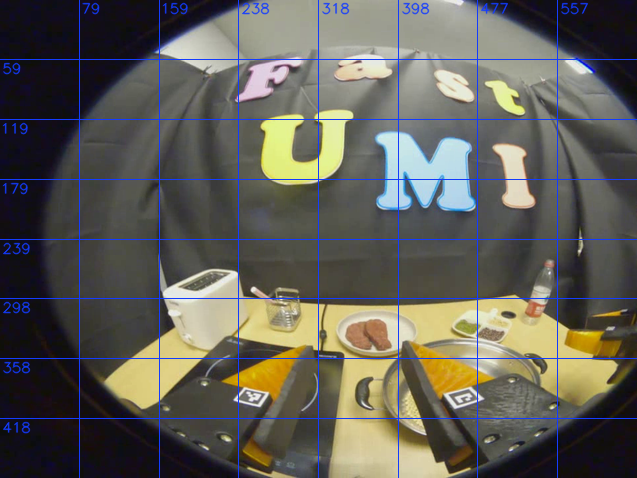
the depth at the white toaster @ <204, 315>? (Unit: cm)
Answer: 42.7
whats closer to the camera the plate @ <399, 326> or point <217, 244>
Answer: plate @ <399, 326>
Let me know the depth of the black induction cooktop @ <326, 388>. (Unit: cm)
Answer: 27.7
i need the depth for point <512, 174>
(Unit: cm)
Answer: 55.1
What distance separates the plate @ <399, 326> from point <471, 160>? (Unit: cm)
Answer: 72.0
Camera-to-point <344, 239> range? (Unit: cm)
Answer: 73.0
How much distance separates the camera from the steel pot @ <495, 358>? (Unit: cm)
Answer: 23.1
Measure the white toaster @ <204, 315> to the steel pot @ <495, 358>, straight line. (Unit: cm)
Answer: 63.7
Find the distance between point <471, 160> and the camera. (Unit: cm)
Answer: 59.4
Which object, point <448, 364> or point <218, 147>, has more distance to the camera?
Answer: point <218, 147>
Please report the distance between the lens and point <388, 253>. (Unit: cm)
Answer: 71.0
